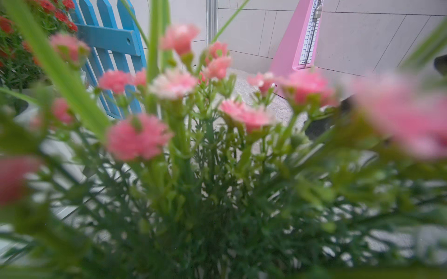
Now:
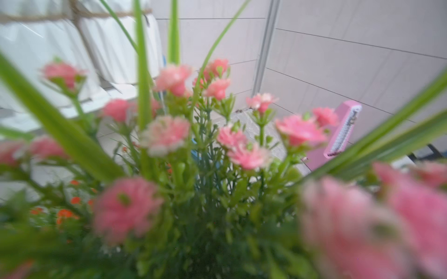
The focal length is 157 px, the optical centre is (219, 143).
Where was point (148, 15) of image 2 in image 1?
out of view
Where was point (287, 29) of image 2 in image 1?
out of view
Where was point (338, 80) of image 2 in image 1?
out of view
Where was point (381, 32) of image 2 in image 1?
out of view
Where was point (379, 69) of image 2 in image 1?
out of view
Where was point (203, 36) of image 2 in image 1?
out of view
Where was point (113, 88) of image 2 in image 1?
out of view
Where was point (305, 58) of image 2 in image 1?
out of view
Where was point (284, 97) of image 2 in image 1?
[242, 37]
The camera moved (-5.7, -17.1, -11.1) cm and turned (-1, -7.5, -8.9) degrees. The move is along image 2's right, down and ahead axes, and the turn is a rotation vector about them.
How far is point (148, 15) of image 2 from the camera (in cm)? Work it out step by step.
Same point in image 1: out of view, so can't triangulate
Estimated depth ≈ 37.9 cm
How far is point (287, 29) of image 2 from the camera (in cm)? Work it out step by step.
Same point in image 1: out of view, so can't triangulate
Estimated depth ≈ 56.3 cm
